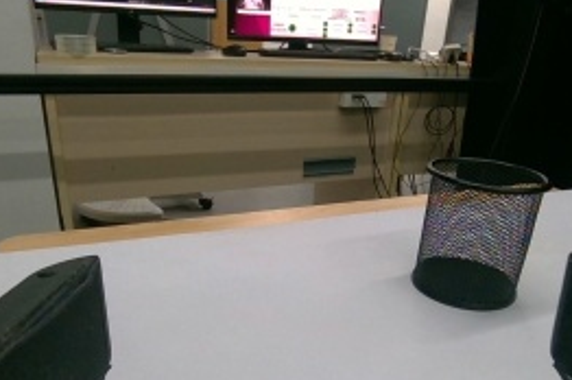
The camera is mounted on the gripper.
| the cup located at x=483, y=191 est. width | 76mm |
